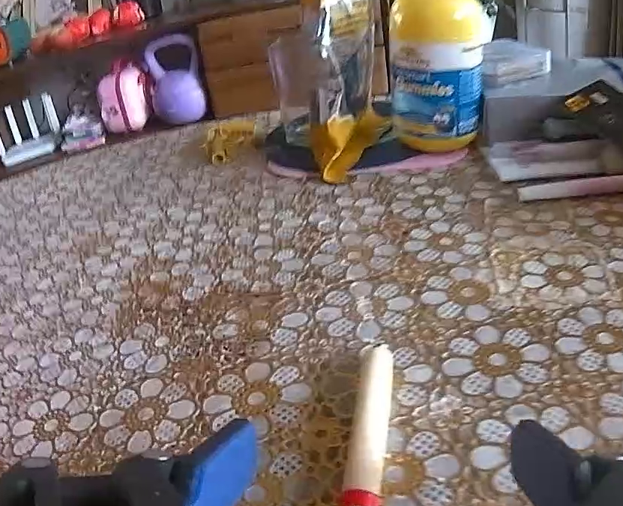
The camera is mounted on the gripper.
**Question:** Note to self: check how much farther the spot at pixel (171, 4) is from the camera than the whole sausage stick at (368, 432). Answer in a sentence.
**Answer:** Along the optical axis, the spot at pixel (171, 4) is offset behind the whole sausage stick at (368, 432) by 150.0 centimeters.

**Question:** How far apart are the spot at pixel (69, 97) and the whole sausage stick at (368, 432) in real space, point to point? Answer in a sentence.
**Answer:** The estimated distance from the whole sausage stick at (368, 432) to the spot at pixel (69, 97) is 179.5 centimeters.

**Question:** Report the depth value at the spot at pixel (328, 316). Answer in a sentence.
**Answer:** The spot at pixel (328, 316) sits 24.9 centimeters from the camera.

